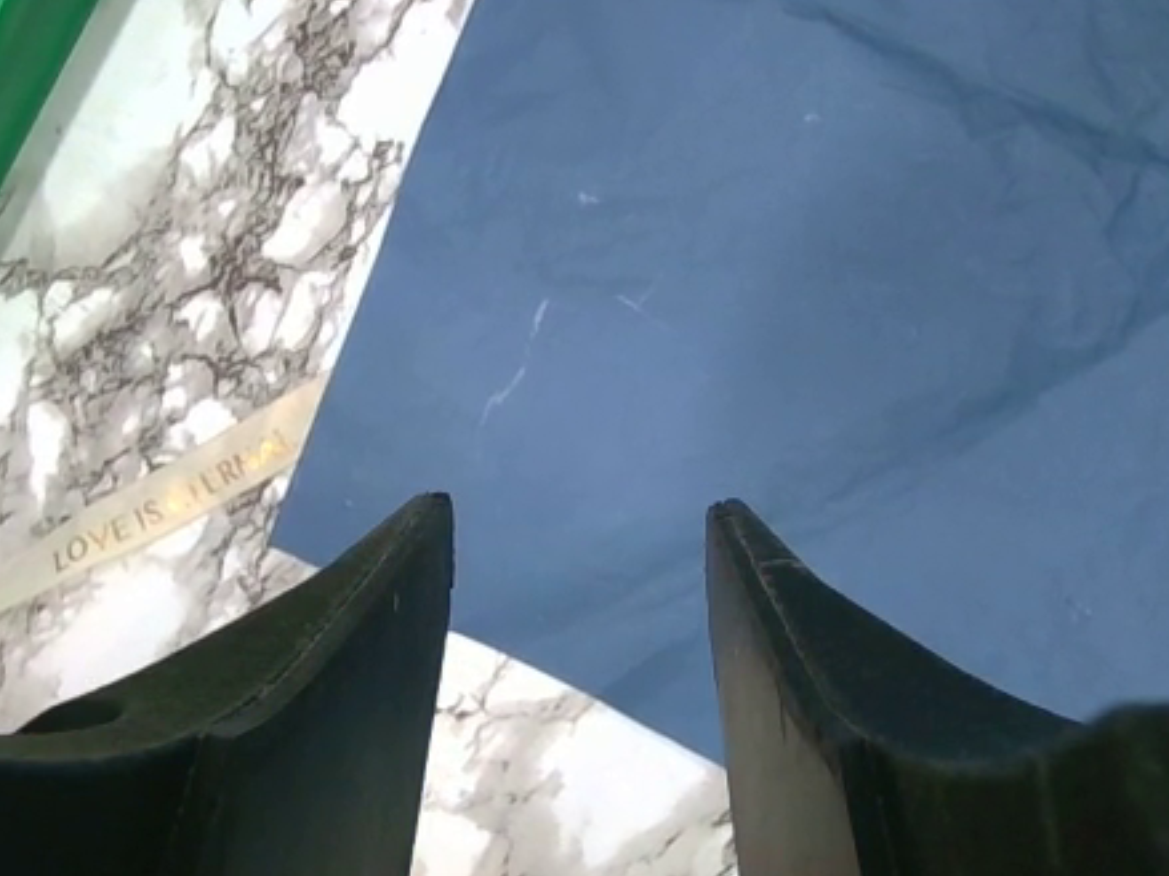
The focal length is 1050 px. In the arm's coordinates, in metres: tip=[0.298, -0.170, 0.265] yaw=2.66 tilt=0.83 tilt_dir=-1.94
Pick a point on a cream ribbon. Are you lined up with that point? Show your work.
Cream ribbon: at (254, 453)
Going straight down, the gripper lands at: (679, 406)
Error right in the image ≈ -0.169 m
Error up in the image ≈ -0.020 m
Image right, in the arm's axes = (cos(yaw), sin(yaw)) = (cos(2.66), sin(2.66)) = (-0.886, 0.463)
Image up, in the arm's axes = (-sin(yaw), cos(yaw)) = (-0.463, -0.886)
Move = error right × image right + error up × image up = -0.169 × (-0.886, 0.463) + (-0.020) × (-0.463, -0.886) = (0.159, -0.061) m
Goal = tip + move = (0.298, -0.170) + (0.159, -0.061) = (0.457, -0.231) m
Distance to move = √(0.159² + (-0.061)²) = 0.170 m
Lined up (within 0.02 m)? 0.170 ≥ 0.02, so no
